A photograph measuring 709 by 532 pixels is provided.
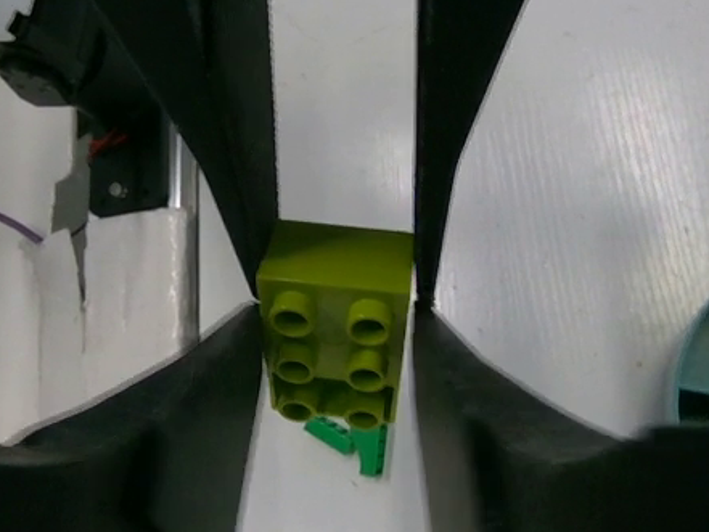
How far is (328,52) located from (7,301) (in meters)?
0.34

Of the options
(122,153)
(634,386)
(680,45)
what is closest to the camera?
(634,386)

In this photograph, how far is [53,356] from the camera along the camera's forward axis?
1.642 feet

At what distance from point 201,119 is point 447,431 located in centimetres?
6.6

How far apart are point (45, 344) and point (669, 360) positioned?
17.62 inches

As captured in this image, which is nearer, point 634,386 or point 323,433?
point 634,386

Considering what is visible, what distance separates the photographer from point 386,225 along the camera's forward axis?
0.41 metres

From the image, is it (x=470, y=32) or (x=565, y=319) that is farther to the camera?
(x=565, y=319)

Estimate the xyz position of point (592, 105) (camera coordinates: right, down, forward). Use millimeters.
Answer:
(143, -97, 375)

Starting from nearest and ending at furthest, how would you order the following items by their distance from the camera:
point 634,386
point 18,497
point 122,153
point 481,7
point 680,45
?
point 18,497 < point 481,7 < point 634,386 < point 680,45 < point 122,153

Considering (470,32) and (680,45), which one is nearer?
(470,32)

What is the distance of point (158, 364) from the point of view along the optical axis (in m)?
0.45

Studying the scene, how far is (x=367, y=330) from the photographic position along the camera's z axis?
13.2cm

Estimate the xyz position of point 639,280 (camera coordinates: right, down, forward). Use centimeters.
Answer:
(15.7, 0.8, 34.9)

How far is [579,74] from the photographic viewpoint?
0.38m

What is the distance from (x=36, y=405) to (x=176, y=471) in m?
0.49

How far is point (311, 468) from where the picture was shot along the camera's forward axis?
400mm

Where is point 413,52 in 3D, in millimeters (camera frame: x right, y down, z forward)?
(41, -147, 427)

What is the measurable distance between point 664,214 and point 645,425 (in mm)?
115

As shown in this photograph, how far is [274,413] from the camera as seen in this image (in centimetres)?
41.6

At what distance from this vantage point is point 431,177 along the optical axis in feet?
0.38

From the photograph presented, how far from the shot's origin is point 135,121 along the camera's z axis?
49.0 centimetres

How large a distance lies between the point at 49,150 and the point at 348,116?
28.8cm
